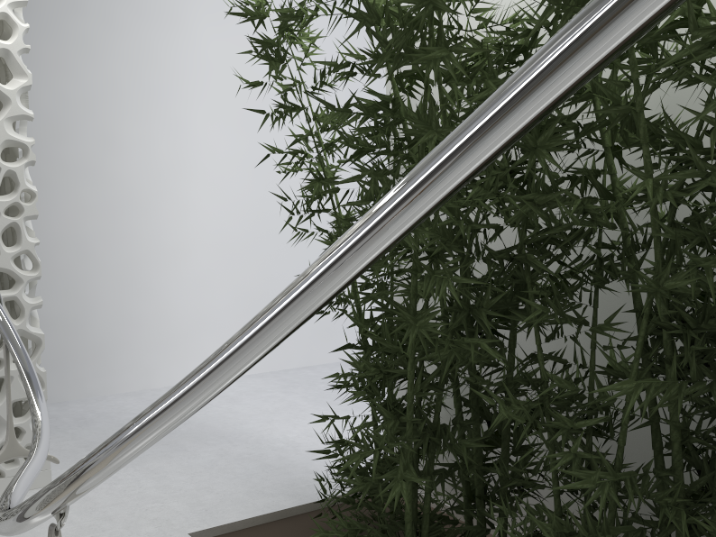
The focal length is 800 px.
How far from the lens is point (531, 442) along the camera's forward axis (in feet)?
12.4

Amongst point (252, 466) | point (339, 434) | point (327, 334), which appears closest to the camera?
point (339, 434)

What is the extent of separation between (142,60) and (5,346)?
4.58 m

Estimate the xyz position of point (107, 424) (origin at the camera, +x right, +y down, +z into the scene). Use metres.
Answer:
(-1.93, 1.20, 6.14)

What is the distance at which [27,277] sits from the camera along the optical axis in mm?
4617

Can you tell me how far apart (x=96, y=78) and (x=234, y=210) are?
5.72 ft

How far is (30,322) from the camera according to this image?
480 cm

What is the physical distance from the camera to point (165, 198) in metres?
7.41

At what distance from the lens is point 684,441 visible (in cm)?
259

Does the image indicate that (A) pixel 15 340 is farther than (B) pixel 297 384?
No

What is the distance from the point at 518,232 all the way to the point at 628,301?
0.80 meters

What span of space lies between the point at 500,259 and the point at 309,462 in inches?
110

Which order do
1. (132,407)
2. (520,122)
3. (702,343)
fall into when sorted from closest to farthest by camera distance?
(520,122)
(702,343)
(132,407)

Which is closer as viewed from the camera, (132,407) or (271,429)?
(271,429)

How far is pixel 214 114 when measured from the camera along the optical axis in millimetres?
7647

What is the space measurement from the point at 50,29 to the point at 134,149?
1214 millimetres

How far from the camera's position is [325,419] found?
3845 millimetres

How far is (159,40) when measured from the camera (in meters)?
7.31

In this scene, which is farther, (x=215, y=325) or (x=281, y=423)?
(x=215, y=325)

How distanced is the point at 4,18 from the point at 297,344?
4569 mm

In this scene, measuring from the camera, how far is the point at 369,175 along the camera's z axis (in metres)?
2.38

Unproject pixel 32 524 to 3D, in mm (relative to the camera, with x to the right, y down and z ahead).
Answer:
(-677, 533, 1654)

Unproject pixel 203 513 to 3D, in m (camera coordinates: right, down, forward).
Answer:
(-0.82, 1.30, 4.26)
